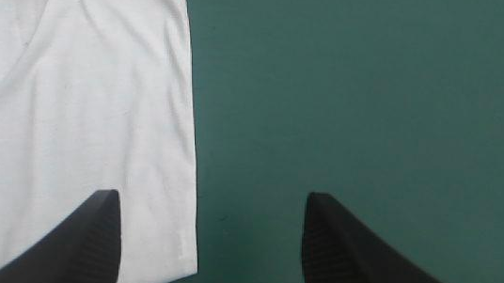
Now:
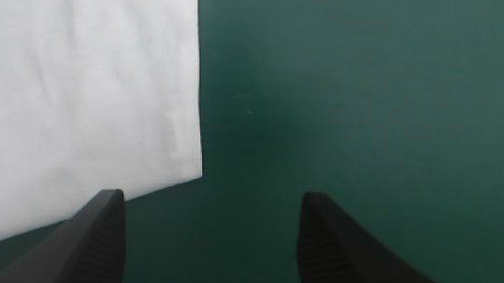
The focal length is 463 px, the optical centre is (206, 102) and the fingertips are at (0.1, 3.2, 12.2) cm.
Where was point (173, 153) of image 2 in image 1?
[180, 256]
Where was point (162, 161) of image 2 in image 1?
[173, 261]
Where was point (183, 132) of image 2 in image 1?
[187, 243]
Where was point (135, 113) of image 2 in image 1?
[159, 231]
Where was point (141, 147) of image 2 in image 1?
[161, 252]
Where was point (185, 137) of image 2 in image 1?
[188, 246]
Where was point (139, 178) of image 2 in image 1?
[159, 272]
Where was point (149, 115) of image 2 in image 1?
[167, 232]
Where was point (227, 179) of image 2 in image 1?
[212, 275]
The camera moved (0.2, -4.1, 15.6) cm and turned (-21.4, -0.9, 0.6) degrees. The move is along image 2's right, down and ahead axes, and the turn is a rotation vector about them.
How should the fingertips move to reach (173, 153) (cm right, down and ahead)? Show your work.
Same point in image 1: (180, 256)
Lens distortion: small
With the camera's turn undone = (180, 256) rotated by (21.4, 0.9, -0.6) degrees = (189, 78)
Disparity in y = 78 - 153 = -75 px
Pixels from centre = 78 - 102 = -24 px
Depth = (focal length * move down - pixels from centre * move ahead) / disparity = (463 * (-4.1) - (-24) * 15.6) / (-75) = (-1898.3 - (-374.4)) / (-75) = -1523.9 / (-75) = 20.3 cm
Right of the camera = (x - centre x) * depth / focal length = (173 - 206) * 20.3 / 463 = -1.4 cm
Down from the camera = (y - centre y) * depth / focal length = (153 - 102) * 20.3 / 463 = 2.2 cm
From the fingertips = (right, down, depth) - fingertips = (-1.4, 2.2, 20.3) - (0.1, 3.2, 12.2) = (-1.5, -1.0, 8.1) cm
Between the fingers? no
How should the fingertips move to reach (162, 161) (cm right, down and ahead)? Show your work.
Same point in image 1: (173, 261)
Lens distortion: small
With the camera's turn undone = (173, 261) rotated by (21.4, 0.9, -0.6) degrees = (183, 82)
Disparity in y = 82 - 161 = -79 px
Pixels from centre = 82 - 102 = -20 px
Depth = (focal length * move down - pixels from centre * move ahead) / disparity = (463 * (-4.1) - (-20) * 15.6) / (-79) = (-1898.3 - (-312)) / (-79) = -1586.3 / (-79) = 20.1 cm
Right of the camera = (x - centre x) * depth / focal length = (162 - 206) * 20.1 / 463 = -1.9 cm
Down from the camera = (y - centre y) * depth / focal length = (161 - 102) * 20.1 / 463 = 2.6 cm
From the fingertips = (right, down, depth) - fingertips = (-1.9, 2.6, 20.1) - (0.1, 3.2, 12.2) = (-2.0, -0.6, 7.9) cm
Between the fingers? no
